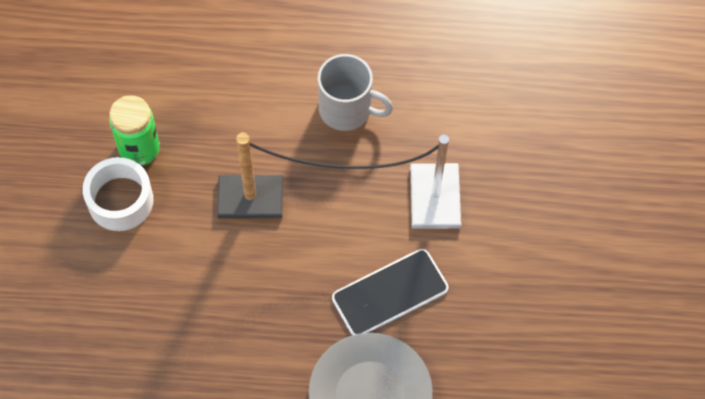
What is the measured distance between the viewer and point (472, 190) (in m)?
2.100

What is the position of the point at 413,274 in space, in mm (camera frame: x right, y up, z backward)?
(87, -107, -2036)

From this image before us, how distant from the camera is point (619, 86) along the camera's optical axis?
217.5 centimetres

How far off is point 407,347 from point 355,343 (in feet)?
0.239

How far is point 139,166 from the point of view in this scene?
2057 millimetres

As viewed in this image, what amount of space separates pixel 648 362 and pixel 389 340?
0.362m

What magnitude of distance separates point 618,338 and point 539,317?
11.4 cm

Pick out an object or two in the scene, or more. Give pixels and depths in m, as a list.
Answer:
- jar [134, 130]: 2.009 m

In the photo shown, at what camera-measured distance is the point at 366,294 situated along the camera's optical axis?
79.62 inches

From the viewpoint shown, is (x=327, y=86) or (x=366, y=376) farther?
(x=327, y=86)

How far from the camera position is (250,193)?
2054 millimetres

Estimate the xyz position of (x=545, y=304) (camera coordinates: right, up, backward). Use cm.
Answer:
(27.4, -14.9, -202.8)

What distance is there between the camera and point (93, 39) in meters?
2.200

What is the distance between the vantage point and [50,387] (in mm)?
1969

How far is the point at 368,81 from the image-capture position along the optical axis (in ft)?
6.906

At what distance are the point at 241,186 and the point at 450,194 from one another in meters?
0.304

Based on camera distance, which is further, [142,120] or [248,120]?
[248,120]
